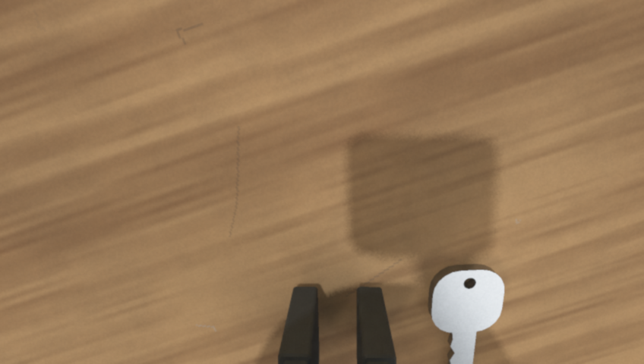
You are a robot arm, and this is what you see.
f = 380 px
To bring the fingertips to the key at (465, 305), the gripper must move four centimetres right, zero centimetres up and one centimetre forward.
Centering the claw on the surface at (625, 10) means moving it eight centimetres right and nine centimetres up.
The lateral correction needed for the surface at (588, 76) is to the right.
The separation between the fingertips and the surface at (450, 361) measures four centimetres.
